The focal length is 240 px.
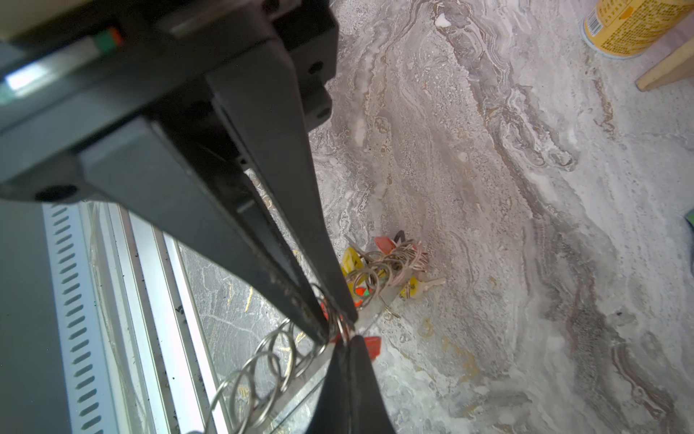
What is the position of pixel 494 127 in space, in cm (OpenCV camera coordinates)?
(15.8, -8.5, 26.7)

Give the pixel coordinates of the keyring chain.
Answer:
(263,371)

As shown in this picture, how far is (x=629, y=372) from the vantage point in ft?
0.66

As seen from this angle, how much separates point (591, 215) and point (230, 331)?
36.1 centimetres

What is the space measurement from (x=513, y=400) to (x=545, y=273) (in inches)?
4.16

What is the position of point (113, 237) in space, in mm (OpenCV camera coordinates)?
(-254, 26, 262)

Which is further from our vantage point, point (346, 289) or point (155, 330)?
point (155, 330)

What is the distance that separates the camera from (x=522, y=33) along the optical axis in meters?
0.30

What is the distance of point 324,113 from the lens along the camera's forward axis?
11.5 cm

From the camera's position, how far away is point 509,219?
240mm

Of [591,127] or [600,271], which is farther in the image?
[591,127]

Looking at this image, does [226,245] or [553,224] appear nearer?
[226,245]

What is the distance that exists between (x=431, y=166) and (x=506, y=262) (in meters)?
0.11

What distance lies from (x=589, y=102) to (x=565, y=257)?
16.8 centimetres

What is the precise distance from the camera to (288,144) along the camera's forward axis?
0.06 metres

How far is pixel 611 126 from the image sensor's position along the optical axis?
0.26 meters

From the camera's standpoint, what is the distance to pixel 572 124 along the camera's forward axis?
26.1cm

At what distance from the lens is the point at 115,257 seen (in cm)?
25.6
